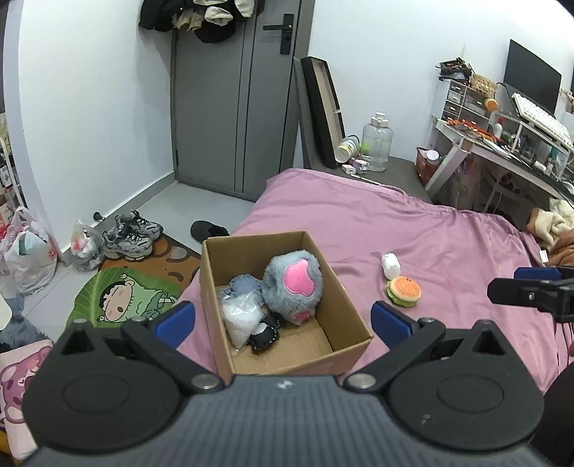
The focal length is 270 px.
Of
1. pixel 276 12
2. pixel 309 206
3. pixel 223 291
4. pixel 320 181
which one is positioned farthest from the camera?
pixel 276 12

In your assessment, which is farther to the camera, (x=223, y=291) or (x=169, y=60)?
(x=169, y=60)

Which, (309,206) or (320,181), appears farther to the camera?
(320,181)

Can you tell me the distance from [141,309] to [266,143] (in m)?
1.012

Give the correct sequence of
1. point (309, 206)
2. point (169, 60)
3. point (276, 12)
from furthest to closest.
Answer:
point (169, 60) > point (276, 12) > point (309, 206)

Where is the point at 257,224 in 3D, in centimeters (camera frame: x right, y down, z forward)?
(-5.6, -3.2, 56.7)

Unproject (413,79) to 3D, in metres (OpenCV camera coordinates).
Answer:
(0.581, -0.712, 0.936)

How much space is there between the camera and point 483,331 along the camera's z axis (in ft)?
0.240

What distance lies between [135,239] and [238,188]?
2.362 ft

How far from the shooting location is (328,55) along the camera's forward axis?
3.303 feet

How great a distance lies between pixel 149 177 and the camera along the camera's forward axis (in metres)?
1.427

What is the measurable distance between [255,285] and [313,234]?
206 mm

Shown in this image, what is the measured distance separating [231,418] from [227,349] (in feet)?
0.694

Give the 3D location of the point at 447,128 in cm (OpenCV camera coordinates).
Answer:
(58.9, -39.9, 77.0)

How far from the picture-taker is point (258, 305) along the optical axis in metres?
0.349

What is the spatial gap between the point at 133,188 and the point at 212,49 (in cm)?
88.2

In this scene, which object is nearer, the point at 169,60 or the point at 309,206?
the point at 309,206

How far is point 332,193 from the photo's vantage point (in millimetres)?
689

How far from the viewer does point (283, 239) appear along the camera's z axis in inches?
15.94

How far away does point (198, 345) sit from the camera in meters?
0.330

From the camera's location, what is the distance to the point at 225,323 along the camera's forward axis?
323mm

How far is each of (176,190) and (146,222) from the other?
19.82 inches

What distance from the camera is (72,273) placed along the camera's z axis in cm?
93.2
